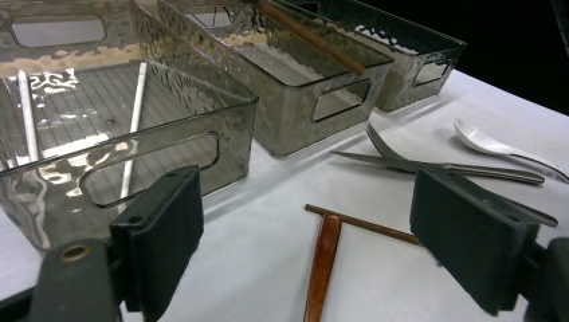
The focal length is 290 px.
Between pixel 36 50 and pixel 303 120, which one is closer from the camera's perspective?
pixel 303 120

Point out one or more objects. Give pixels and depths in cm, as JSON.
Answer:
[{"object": "metal fork", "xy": [395, 156], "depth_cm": 29.9}, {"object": "white ceramic spoon", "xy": [473, 137], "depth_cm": 33.3}]

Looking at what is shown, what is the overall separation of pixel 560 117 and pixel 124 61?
631mm

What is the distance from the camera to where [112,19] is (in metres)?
0.341

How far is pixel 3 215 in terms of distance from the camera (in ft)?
0.634

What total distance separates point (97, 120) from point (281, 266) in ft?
0.742

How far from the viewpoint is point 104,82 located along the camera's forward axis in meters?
0.331

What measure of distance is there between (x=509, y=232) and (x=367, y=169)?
0.736 ft

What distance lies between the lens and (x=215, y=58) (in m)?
0.296

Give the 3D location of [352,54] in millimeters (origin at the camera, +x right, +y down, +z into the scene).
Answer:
(81, -128, 348)

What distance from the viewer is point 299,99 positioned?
9.46 inches

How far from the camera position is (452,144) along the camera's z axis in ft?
1.126

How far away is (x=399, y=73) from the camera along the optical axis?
337mm

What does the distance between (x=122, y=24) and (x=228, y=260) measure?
32.2cm

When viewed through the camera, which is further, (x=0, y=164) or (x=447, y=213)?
(x=0, y=164)

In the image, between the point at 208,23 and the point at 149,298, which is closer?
the point at 149,298

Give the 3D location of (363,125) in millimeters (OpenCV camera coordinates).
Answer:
(93, -43, 346)

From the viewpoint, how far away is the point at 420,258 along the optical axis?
216 mm
